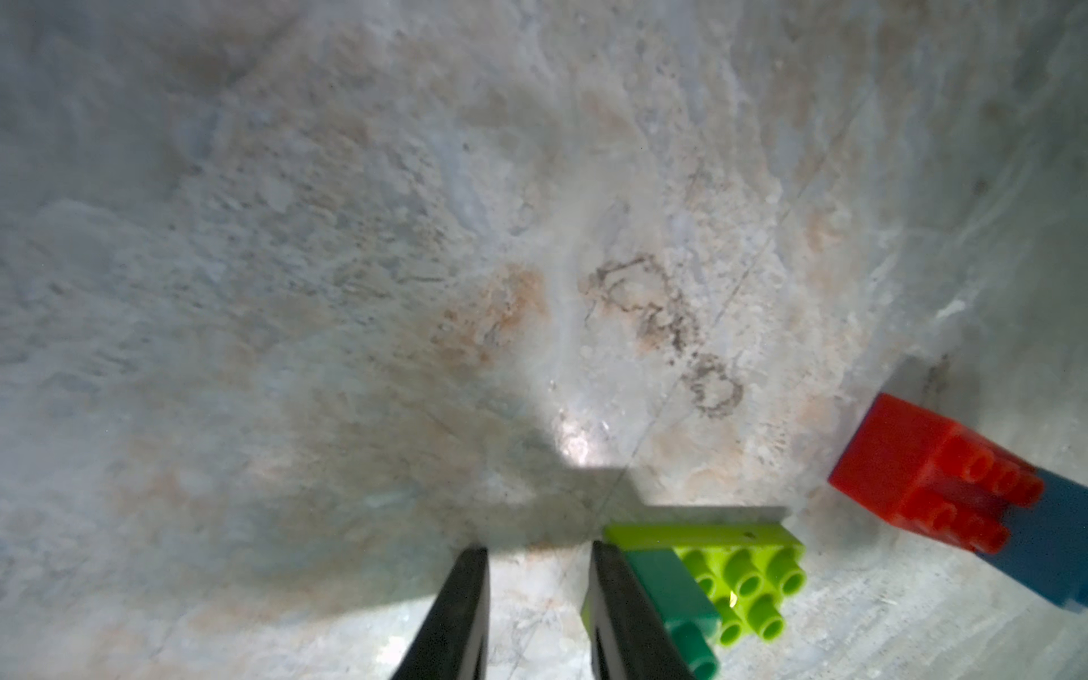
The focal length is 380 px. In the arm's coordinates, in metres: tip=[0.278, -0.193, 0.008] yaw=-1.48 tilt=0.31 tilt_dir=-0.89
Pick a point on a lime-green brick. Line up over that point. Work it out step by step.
Lime-green brick: at (742, 560)
Spot straight below the gripper: (533, 548)
Gap right in the picture ≈ 0.057 m
Gap up in the picture ≈ -0.009 m
Picture right, in the arm's axes = (cos(yaw), sin(yaw)) = (cos(-1.48), sin(-1.48)) = (0.091, -0.996)
Picture up, in the arm's axes = (-sin(yaw), cos(yaw)) = (0.996, 0.091)
Move = gap right × picture right + gap up × picture up = 0.057 × (0.091, -0.996) + (-0.009) × (0.996, 0.091) = (-0.004, -0.058) m
Goal = tip + move = (0.278, -0.193) + (-0.004, -0.058) = (0.274, -0.251) m
Distance to move = √((-0.004)² + (-0.058)²) = 0.058 m
Lined up before the move (within 0.02 m)? 0.058 ≥ 0.02, so no
